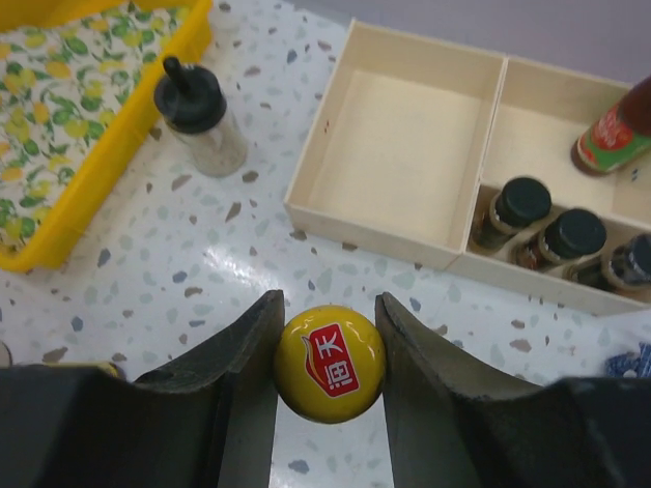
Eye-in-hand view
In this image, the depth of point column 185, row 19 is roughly 49.5 centimeters.
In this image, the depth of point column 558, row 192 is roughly 44.5 centimeters.
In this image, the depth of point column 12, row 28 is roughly 51.2 centimeters.
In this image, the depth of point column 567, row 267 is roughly 40.7 centimeters.
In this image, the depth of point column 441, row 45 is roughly 42.6 centimeters.
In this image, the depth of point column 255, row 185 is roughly 46.5 centimeters.
